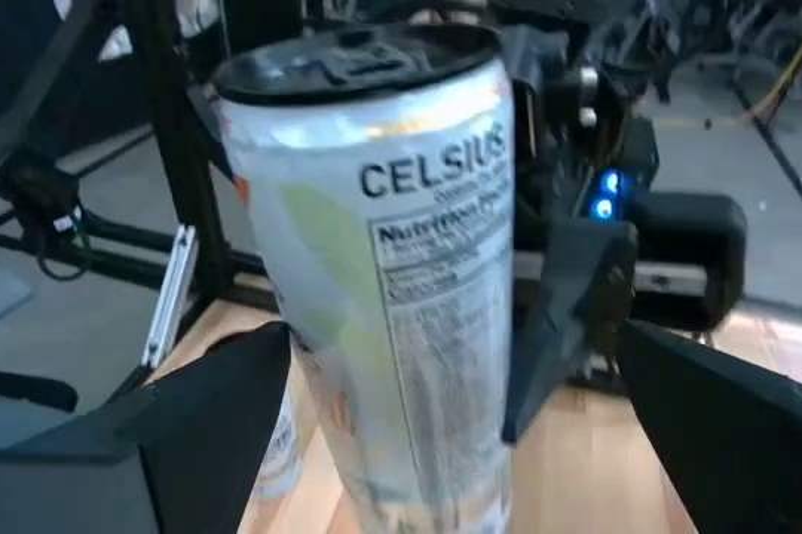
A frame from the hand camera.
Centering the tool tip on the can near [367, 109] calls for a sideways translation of 0.7 in to the left.
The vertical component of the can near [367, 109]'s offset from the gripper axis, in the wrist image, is 2.0 in up.
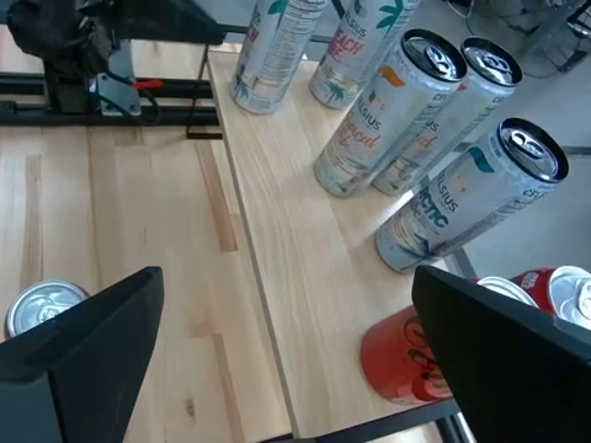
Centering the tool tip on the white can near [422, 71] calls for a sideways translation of 4.0 in to the right.
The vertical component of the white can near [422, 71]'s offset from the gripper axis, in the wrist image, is 2.1 in up.
